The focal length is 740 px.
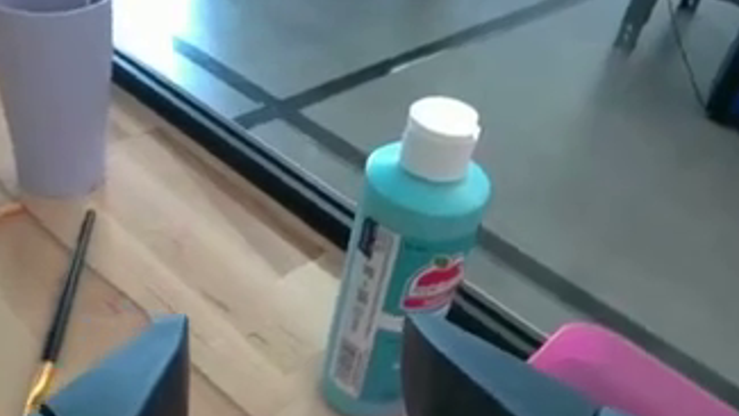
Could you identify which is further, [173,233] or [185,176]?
[185,176]

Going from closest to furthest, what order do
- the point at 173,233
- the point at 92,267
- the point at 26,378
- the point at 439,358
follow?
the point at 439,358
the point at 26,378
the point at 92,267
the point at 173,233

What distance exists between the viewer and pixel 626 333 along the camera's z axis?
1.74m

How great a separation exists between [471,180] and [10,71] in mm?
267

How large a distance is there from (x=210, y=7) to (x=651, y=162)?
1.59 metres

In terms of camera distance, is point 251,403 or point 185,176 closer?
point 251,403

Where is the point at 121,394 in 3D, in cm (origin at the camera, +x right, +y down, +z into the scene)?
(-2.6, 2.0, 7.5)

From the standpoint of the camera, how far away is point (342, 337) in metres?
0.34

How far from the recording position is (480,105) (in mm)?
2450

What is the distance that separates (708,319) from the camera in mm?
1829

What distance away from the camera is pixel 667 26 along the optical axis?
125.23 inches

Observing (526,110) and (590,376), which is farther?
(526,110)

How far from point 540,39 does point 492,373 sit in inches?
117.20

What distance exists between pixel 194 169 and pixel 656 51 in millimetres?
2802

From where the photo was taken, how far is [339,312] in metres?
0.34

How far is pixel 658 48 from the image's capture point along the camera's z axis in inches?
117.76

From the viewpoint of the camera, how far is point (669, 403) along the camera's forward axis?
34.3cm

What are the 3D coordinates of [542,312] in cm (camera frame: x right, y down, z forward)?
(37.6, 23.6, 174.3)

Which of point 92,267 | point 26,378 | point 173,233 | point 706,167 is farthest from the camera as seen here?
point 706,167

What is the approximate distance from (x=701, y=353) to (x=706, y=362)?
0.03m

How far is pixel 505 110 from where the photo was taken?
2462 millimetres

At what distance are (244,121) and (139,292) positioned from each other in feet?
5.82

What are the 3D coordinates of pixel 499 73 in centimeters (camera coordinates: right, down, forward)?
(42.6, -45.9, 265.7)
